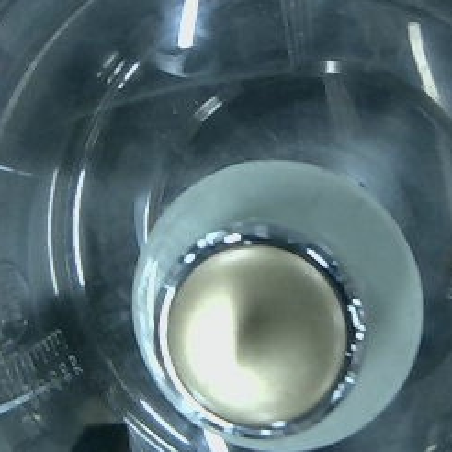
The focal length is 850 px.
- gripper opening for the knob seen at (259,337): 3.8 centimeters.
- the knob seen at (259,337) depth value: 17.5 centimeters.
